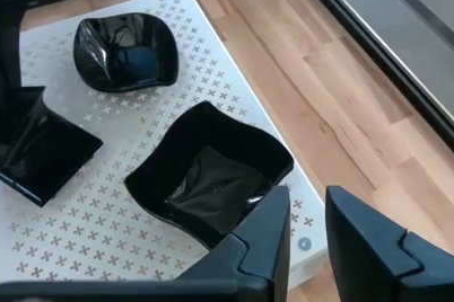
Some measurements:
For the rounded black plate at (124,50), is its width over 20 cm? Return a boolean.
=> False
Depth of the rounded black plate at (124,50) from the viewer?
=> 314 mm.
